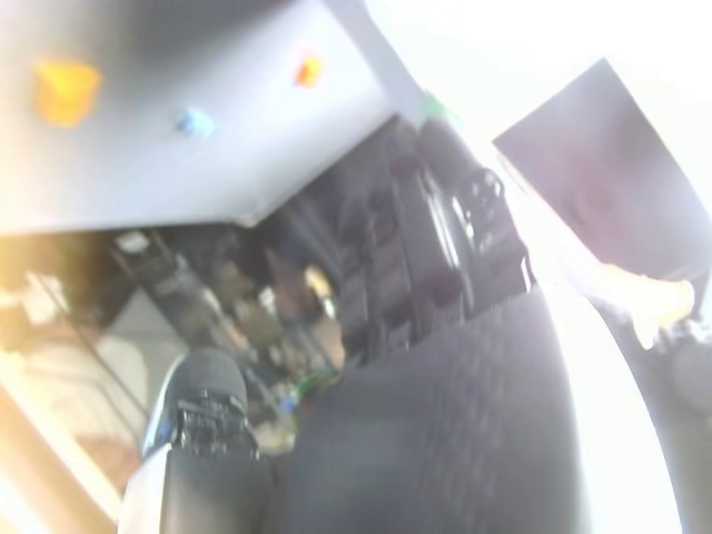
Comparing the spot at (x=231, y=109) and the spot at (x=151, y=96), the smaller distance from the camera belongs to the spot at (x=151, y=96).
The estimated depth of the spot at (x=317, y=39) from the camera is 15 inches.
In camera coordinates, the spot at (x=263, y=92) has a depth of 16 inches.
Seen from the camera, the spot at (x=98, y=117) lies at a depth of 11 inches.
